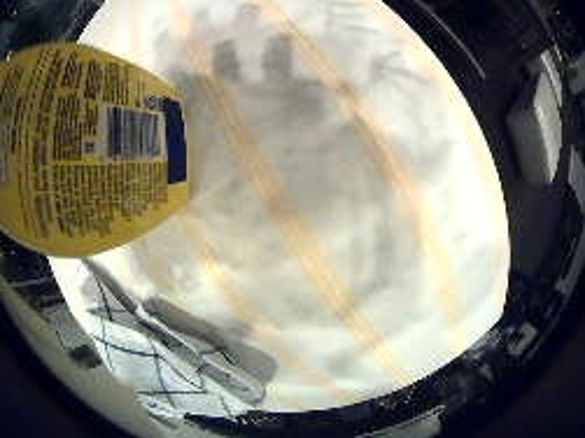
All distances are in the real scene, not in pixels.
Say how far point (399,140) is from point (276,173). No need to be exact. Looks like 7 cm.
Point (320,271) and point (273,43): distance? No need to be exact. Somewhere around 15 cm.
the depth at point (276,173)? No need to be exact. Maybe 10 cm.
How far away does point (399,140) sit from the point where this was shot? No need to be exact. Depth: 8 cm.
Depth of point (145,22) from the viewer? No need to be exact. It's about 7 cm away.
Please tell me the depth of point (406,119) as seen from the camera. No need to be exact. Point (406,119) sits about 8 cm away.
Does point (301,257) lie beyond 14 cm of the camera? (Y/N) N
